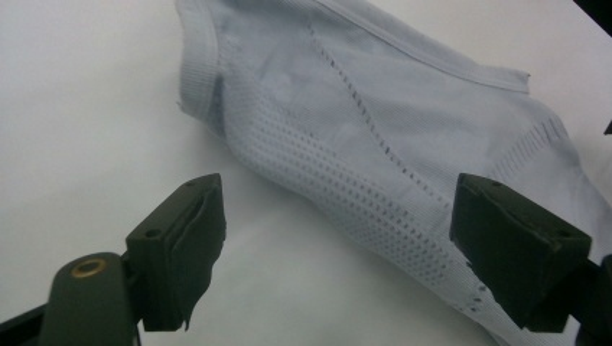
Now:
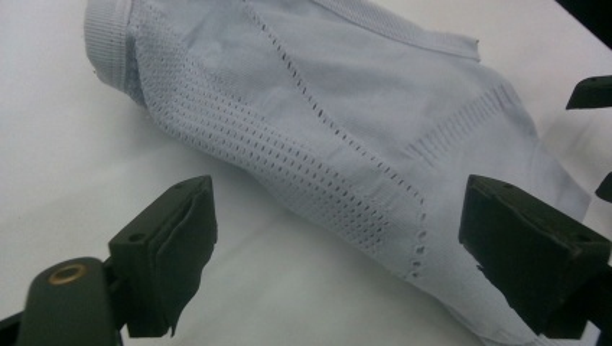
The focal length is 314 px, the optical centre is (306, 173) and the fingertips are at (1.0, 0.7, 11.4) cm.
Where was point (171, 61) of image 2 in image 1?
[247, 94]
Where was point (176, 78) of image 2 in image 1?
[252, 111]
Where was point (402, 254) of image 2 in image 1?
[463, 289]
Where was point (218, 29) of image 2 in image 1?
[287, 62]
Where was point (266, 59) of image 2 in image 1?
[337, 97]
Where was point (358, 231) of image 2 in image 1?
[421, 266]
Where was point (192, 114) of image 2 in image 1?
[269, 148]
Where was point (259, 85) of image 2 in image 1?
[330, 121]
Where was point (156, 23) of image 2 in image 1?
[235, 58]
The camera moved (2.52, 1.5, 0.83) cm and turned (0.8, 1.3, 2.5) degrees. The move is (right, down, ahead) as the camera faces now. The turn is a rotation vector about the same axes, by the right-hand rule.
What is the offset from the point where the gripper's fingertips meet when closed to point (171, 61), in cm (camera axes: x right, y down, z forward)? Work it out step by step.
In image 1: (247, 94)
Lens distortion: small
With the camera's turn undone = (247, 94) rotated by (-0.8, -1.3, -2.5) degrees = (236, 101)
Parallax in x = 236 - 171 = 65 px
Pixels from centre = 236 - 306 = -70 px
Depth = (focal length · move right - pixels from centre · move ahead) / parallax = (314 · 2.52 - (-70) · 0.83) / 65 = (791.28 - (-58.1)) / 65 = 849.38 / 65 = 13.1 cm
Right of the camera = (x - centre x) · depth / focal length = (171 - 306) · 13.1 / 314 = -5.6 cm
Down from the camera = (y - centre y) · depth / focal length = (61 - 173) · 13.1 / 314 = -4.7 cm
From the fingertips = (right, down, depth) - fingertips = (-5.6, -4.7, 13.1) - (1.0, 0.7, 11.4) = (-6.6, -5.4, 1.7) cm
Would closing now pinch that exact spot? no
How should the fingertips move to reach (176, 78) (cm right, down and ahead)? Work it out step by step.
In image 1: (252, 111)
Lens distortion: small
With the camera's turn undone = (252, 111) rotated by (-0.8, -1.3, -2.5) degrees = (242, 118)
Parallax in x = 242 - 176 = 66 px
Pixels from centre = 242 - 306 = -64 px
Depth = (focal length · move right - pixels from centre · move ahead) / parallax = (314 · 2.52 - (-64) · 0.83) / 66 = (791.28 - (-53.12)) / 66 = 844.4 / 66 = 12.8 cm
Right of the camera = (x - centre x) · depth / focal length = (176 - 306) · 12.8 / 314 = -5.3 cm
Down from the camera = (y - centre y) · depth / focal length = (78 - 173) · 12.8 / 314 = -3.9 cm
From the fingertips = (right, down, depth) - fingertips = (-5.3, -3.9, 12.8) - (1.0, 0.7, 11.4) = (-6.3, -4.6, 1.4) cm
Would closing now pinch that exact spot? no
